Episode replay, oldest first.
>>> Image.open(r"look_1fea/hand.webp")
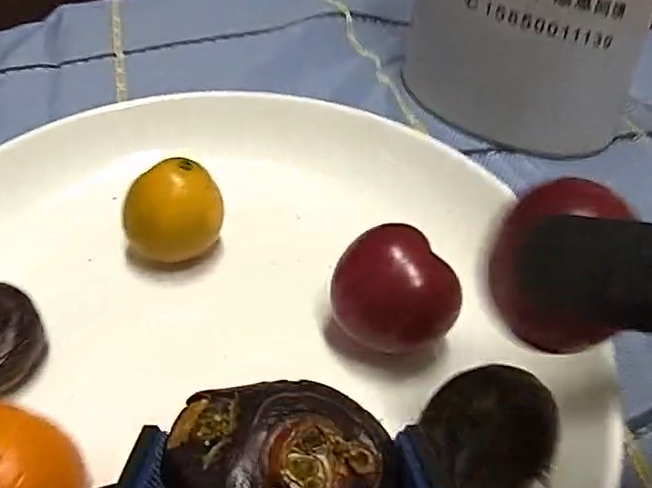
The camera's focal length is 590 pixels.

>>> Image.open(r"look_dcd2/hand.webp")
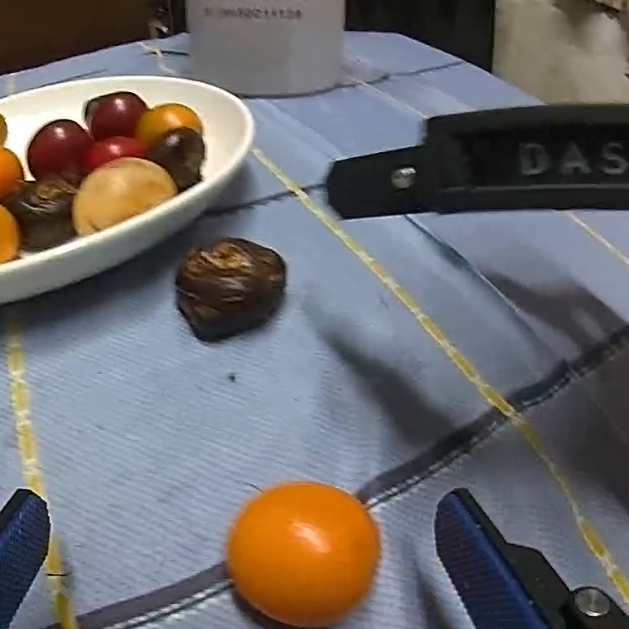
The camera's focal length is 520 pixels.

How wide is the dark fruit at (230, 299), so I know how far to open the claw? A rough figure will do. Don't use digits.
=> Four centimetres
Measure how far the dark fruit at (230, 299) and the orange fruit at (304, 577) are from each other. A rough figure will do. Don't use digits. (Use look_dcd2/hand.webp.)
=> Eleven centimetres
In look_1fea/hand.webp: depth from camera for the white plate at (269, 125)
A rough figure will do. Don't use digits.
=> Twenty-five centimetres
